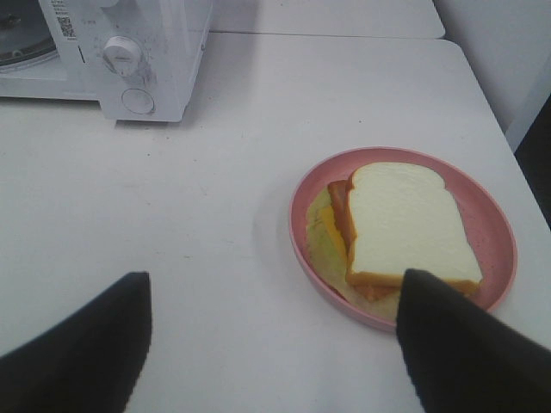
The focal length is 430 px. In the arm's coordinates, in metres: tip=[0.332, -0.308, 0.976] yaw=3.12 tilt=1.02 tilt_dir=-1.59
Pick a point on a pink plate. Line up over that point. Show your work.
Pink plate: at (488, 231)
Going straight down, the gripper lands: below the picture
Error right in the picture ~ 0.215 m
Error up in the picture ~ 0.173 m
Picture right, in the arm's axes = (cos(yaw), sin(yaw)) = (cos(3.12), sin(3.12)) = (-1.000, 0.022)
Picture up, in the arm's axes = (-sin(yaw), cos(yaw)) = (-0.022, -1.000)
Move = error right * picture right + error up * picture up = 0.215 * (-1.000, 0.022) + 0.173 * (-0.022, -1.000) = (-0.219, -0.168) m
Goal = tip + move = (0.332, -0.308) + (-0.219, -0.168) = (0.113, -0.476) m
Distance to move = sqrt((-0.219)**2 + (-0.168)**2) = 0.276 m
Lined up to begin with (within 0.02 m)? 0.276 >= 0.02, so no
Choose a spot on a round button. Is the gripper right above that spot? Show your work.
Round button: at (139, 102)
Going straight down, the gripper lands: below the picture
Error right in the picture ~ -0.151 m
Error up in the picture ~ 0.344 m
Picture right, in the arm's axes = (cos(yaw), sin(yaw)) = (cos(3.12), sin(3.12)) = (-1.000, 0.022)
Picture up, in the arm's axes = (-sin(yaw), cos(yaw)) = (-0.022, -1.000)
Move = error right * picture right + error up * picture up = -0.151 * (-1.000, 0.022) + 0.344 * (-0.022, -1.000) = (0.143, -0.347) m
Goal = tip + move = (0.332, -0.308) + (0.143, -0.347) = (0.475, -0.655) m
Distance to move = sqrt(0.143**2 + (-0.347)**2) = 0.375 m
Lined up (within 0.02 m)? 0.375 >= 0.02, so no
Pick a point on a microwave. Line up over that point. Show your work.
Microwave: at (126, 55)
Going straight down, the gripper lands: below the picture
Error right in the picture ~ -0.145 m
Error up in the picture ~ 0.334 m
Picture right, in the arm's axes = (cos(yaw), sin(yaw)) = (cos(3.12), sin(3.12)) = (-1.000, 0.022)
Picture up, in the arm's axes = (-sin(yaw), cos(yaw)) = (-0.022, -1.000)
Move = error right * picture right + error up * picture up = -0.145 * (-1.000, 0.022) + 0.334 * (-0.022, -1.000) = (0.138, -0.337) m
Goal = tip + move = (0.332, -0.308) + (0.138, -0.337) = (0.470, -0.645) m
Distance to move = sqrt(0.138**2 + (-0.337)**2) = 0.364 m
Lined up to begin with (within 0.02 m)? 0.364 >= 0.02, so no
